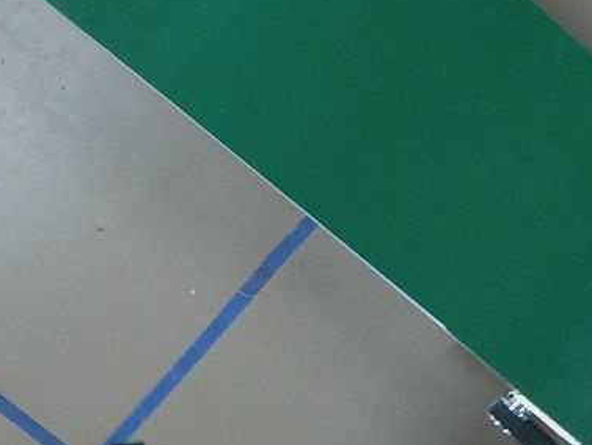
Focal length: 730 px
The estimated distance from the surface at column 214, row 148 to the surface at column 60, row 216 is 10.2 cm.
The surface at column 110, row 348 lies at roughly 45.8 cm from the camera.
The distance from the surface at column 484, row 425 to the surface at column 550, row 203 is 17.2 cm.
